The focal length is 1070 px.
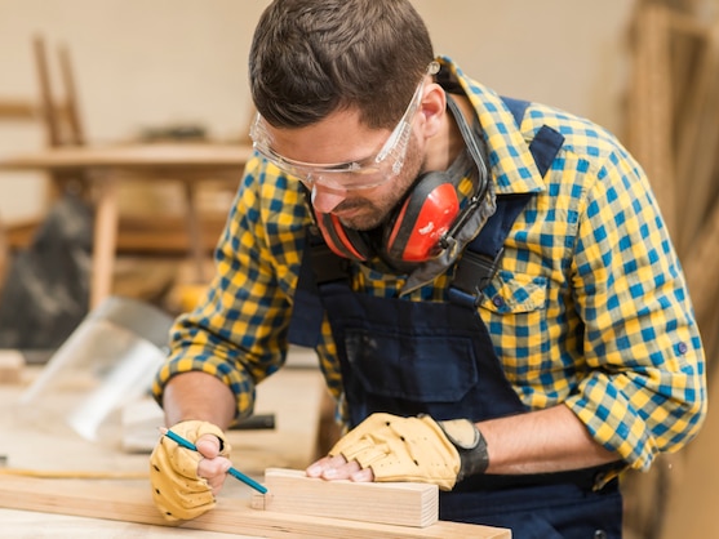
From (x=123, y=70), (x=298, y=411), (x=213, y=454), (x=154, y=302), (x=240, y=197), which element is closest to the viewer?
(x=213, y=454)

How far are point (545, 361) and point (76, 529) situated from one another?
3.13 feet

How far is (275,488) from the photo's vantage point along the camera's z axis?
6.11 ft

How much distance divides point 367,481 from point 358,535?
0.10 meters

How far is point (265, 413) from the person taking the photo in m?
2.90

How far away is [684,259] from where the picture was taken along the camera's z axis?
194 inches

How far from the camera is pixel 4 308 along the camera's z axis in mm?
4786

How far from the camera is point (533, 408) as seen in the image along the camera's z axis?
2.16 meters

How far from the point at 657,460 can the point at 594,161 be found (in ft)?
9.05

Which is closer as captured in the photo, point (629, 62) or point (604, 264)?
point (604, 264)

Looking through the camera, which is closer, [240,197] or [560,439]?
[560,439]

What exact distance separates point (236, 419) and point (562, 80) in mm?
3922

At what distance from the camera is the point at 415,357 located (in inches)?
83.5

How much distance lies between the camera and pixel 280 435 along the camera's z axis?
271cm

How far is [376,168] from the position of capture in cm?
191

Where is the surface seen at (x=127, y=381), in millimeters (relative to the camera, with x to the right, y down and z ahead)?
(-663, 319, 3041)

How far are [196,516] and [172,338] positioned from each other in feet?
2.16

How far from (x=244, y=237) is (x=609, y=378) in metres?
0.85

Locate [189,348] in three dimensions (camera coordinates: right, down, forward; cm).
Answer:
(-38, 18, 238)

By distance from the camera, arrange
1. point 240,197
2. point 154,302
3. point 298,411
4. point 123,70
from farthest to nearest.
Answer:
point 123,70
point 154,302
point 298,411
point 240,197

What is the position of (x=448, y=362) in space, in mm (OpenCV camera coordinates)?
(176, 185, 2111)

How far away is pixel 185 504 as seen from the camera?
1833 millimetres

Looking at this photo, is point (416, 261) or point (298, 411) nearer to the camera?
point (416, 261)
